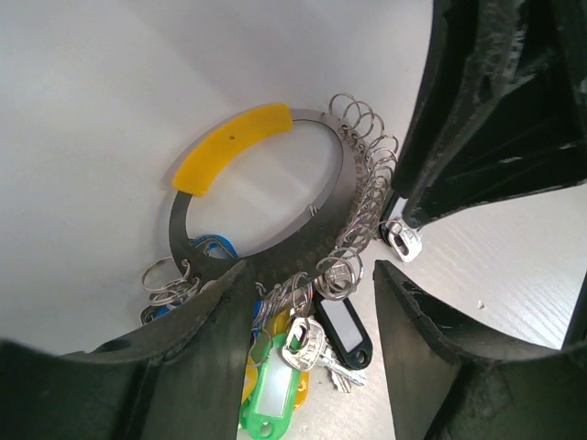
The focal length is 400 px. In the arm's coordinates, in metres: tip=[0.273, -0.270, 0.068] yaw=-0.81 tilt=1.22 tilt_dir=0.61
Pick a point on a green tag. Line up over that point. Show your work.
Green tag: at (266, 416)
Spot straight below the gripper: (275, 289)
Offset right in the image ≈ -0.003 m
Offset up in the image ≈ -0.058 m
Image right, in the arm's axes = (cos(yaw), sin(yaw)) = (cos(-0.81), sin(-0.81)) = (0.689, -0.724)
Image up, in the arm's axes = (-sin(yaw), cos(yaw)) = (0.724, 0.689)
Move = offset right * image right + offset up * image up = -0.003 * (0.689, -0.724) + (-0.058) * (0.724, 0.689) = (-0.044, -0.038) m
Goal = tip + move = (0.273, -0.270) + (-0.044, -0.038) = (0.229, -0.308) m
Distance to move = sqrt((-0.044)^2 + (-0.038)^2) = 0.058 m
Lined up before moving (within 0.02 m)? 0.058 >= 0.02, so no
